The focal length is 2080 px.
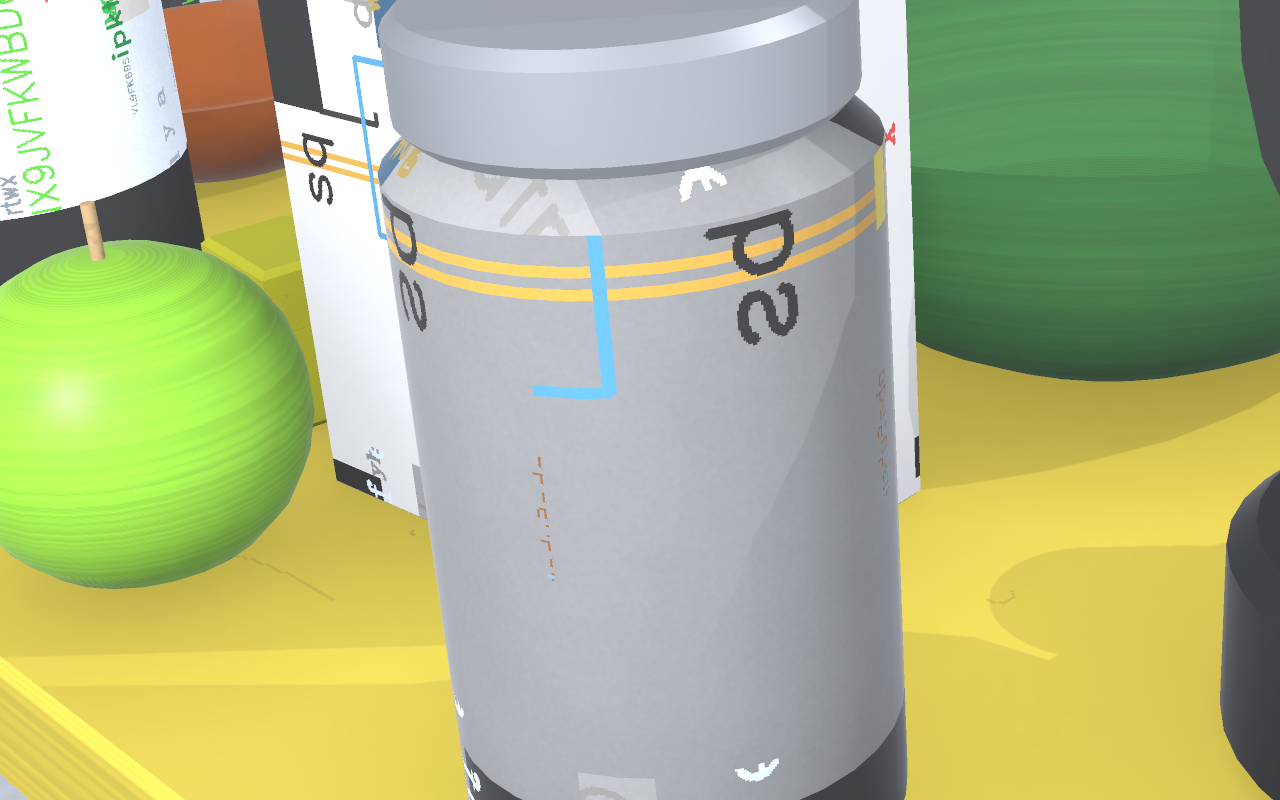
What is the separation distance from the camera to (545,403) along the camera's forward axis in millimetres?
242

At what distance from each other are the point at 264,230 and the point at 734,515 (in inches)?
8.48

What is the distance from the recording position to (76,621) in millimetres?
367

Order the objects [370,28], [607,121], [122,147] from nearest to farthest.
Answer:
[607,121] < [370,28] < [122,147]

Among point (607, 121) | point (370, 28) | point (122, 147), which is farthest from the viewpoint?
point (122, 147)

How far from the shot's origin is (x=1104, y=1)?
1.662 ft

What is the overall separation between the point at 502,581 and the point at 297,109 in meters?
0.14

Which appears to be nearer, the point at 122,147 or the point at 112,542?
the point at 112,542

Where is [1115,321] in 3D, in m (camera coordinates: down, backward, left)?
(-0.014, -0.376, -0.086)

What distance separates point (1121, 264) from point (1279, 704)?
0.10 m

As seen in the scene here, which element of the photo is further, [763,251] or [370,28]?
[370,28]

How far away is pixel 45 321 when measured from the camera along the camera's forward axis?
0.35 m

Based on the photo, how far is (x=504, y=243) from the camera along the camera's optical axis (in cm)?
23.4

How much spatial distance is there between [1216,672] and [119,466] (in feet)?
0.59

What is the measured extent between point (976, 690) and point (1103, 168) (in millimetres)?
210

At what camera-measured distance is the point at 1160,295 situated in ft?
1.21

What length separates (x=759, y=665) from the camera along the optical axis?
25.7 cm

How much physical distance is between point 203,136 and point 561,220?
0.34m

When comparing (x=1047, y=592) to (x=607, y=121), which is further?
(x=1047, y=592)

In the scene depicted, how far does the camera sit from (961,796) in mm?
300

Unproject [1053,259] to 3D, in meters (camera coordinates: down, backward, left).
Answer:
(-0.025, -0.365, -0.073)

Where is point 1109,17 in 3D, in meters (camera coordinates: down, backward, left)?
(-0.093, -0.506, -0.115)

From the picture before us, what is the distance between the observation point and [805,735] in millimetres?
264
